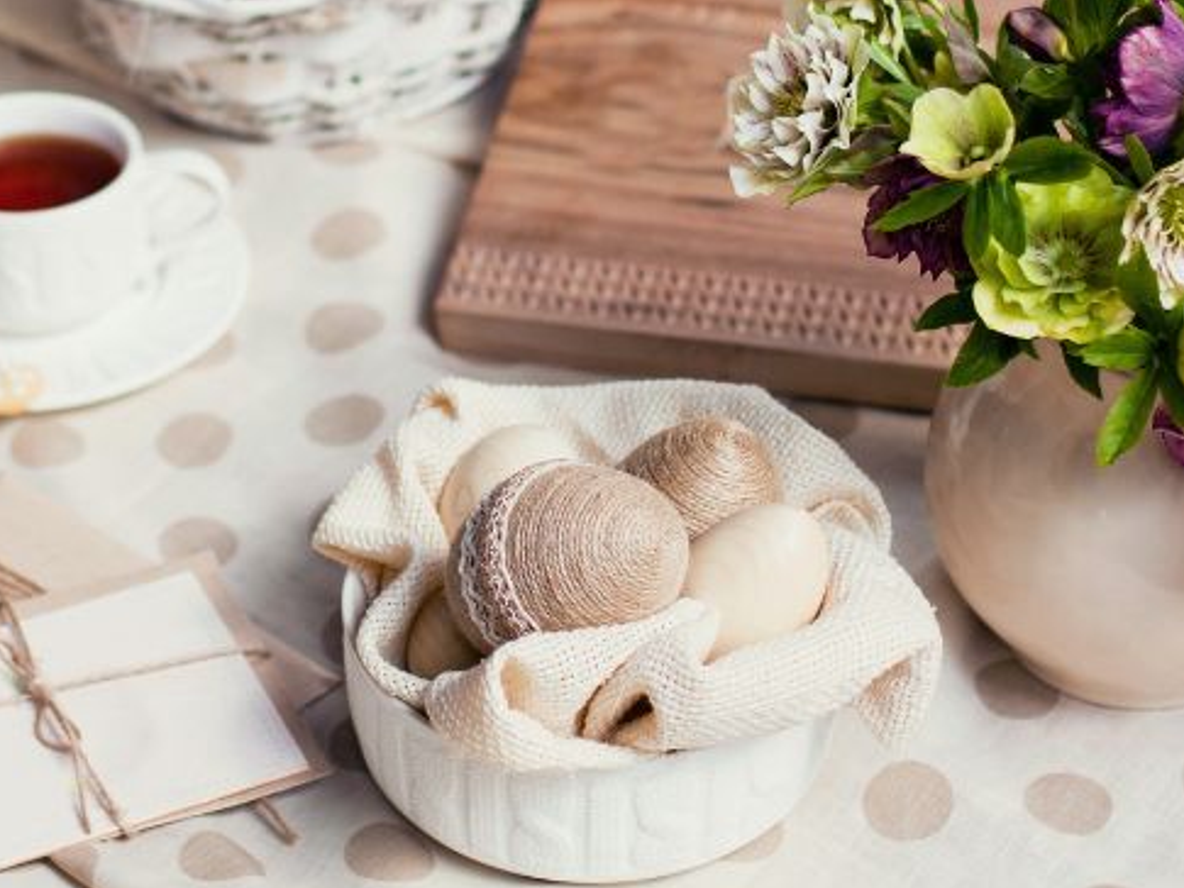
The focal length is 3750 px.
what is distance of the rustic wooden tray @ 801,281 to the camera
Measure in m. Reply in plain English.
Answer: Its depth is about 1.58 m.
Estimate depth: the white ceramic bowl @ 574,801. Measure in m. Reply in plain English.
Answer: The camera is 1.32 m from the white ceramic bowl @ 574,801.
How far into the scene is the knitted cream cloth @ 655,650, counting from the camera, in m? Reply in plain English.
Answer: Its depth is about 1.28 m.
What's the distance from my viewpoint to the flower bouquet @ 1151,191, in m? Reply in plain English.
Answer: It's about 1.22 m away.
